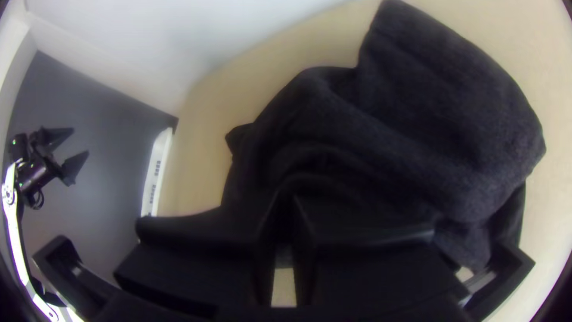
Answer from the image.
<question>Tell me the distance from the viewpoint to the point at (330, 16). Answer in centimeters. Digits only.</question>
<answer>29.3</answer>
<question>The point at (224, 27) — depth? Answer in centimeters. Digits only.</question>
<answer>51.3</answer>
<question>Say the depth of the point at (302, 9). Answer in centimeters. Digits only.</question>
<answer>42.4</answer>
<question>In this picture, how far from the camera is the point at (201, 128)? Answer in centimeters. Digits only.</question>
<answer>46.9</answer>
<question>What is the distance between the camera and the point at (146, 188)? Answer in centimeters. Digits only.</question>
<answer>84.5</answer>
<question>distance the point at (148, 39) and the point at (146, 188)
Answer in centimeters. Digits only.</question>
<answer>71.3</answer>
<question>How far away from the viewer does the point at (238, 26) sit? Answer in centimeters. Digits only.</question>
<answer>50.5</answer>
